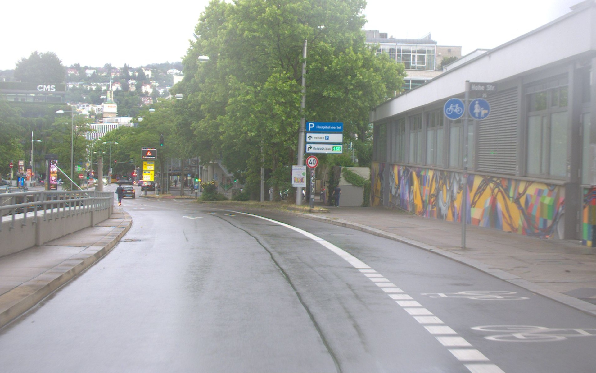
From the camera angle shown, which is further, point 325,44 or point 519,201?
point 325,44

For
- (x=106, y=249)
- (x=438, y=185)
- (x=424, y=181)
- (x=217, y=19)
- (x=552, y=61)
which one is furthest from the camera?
(x=217, y=19)

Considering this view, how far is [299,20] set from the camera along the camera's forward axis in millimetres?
57823

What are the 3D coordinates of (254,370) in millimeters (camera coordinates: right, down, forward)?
(-329, 1457, 8311)

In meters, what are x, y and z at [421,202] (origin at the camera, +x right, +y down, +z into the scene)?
(5.78, 0.92, 49.15)

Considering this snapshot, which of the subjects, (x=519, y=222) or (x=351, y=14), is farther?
(x=351, y=14)

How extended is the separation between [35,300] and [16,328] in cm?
108

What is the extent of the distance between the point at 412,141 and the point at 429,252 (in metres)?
35.2

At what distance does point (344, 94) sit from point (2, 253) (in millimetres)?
41542

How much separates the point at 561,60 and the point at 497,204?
8.38 metres

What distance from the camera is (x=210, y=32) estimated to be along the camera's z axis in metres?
71.4

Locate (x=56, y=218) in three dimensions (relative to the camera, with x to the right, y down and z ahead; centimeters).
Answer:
(-472, 71, 2094)

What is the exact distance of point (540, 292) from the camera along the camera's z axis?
13.7 m

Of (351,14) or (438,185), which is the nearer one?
(438,185)

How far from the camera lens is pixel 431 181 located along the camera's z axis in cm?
4552

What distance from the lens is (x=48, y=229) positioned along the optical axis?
20125 mm

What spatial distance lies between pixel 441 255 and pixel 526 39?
9.70 metres

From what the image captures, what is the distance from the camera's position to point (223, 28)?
70267 mm

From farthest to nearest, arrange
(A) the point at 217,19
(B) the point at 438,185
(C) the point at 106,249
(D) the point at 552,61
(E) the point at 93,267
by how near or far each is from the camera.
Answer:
(A) the point at 217,19 → (B) the point at 438,185 → (D) the point at 552,61 → (C) the point at 106,249 → (E) the point at 93,267

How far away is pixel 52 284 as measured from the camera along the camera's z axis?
13.5 m

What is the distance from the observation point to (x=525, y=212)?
26991 millimetres

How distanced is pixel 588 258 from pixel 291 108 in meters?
38.6

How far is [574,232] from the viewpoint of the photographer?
22.2 meters
